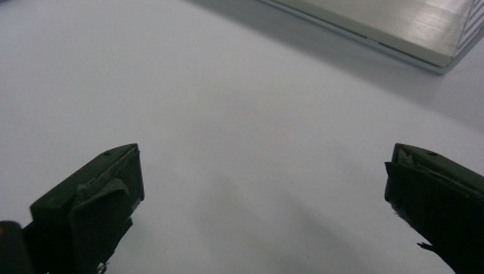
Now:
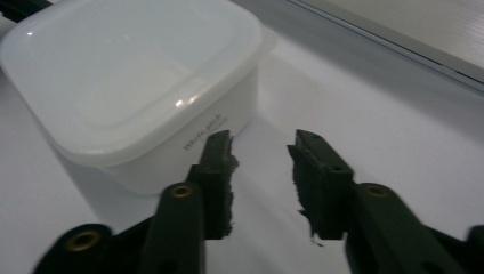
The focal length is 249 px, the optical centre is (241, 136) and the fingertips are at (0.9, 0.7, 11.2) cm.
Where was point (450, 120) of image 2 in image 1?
[379, 81]
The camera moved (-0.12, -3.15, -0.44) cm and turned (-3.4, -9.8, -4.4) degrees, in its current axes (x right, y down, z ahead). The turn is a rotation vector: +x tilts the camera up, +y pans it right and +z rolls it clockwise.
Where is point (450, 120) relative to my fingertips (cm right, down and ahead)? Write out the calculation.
Match in image 1: (379, 81)
Lens distortion: small
Without the rotation = (379, 81) rotated by (3.4, 9.8, 4.4) degrees = (449, 71)
Parallax in y = 71 - 120 = -49 px
Pixels from centre = 71 - 136 = -65 px
Depth = (focal length * move down - pixels from centre * move ahead) / parallax = (249 * (-3.15) - (-65) * (-0.44)) / (-49) = (-784.35 - 28.6) / (-49) = -812.95 / (-49) = 16.6 cm
Right of the camera ~ 14.1 cm
Down from the camera ~ -1.1 cm
From the fingertips = (right, down, depth) - fingertips = (14.1, -1.1, 16.6) - (0.9, 0.7, 11.2) = (13.2, -1.8, 5.4) cm
Between the fingers? no
